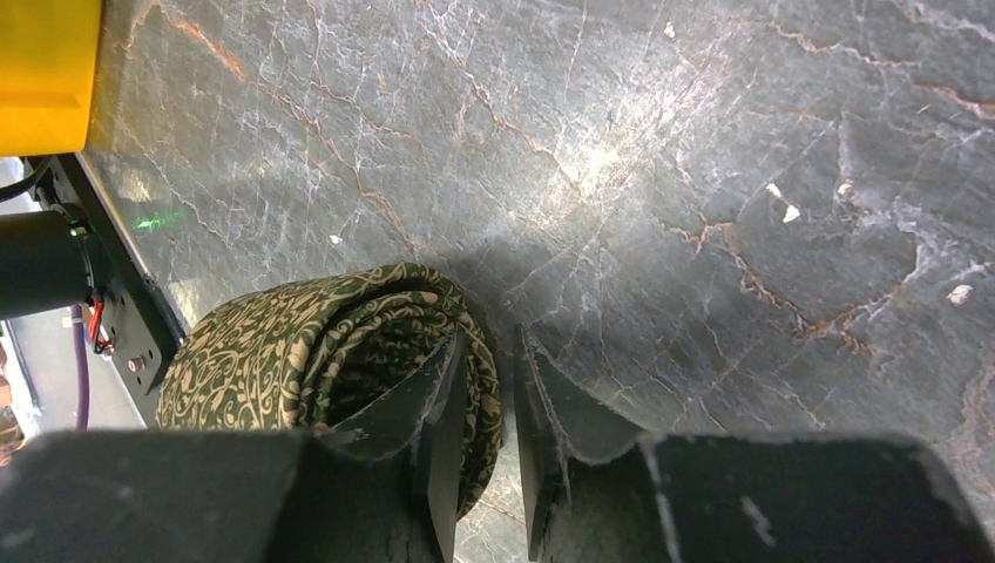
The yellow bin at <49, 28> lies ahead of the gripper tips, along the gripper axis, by 0.173 m.
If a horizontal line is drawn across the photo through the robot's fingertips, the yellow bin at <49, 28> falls above it.
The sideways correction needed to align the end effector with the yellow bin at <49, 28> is 0.218 m to the left.
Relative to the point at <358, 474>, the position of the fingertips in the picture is higher.
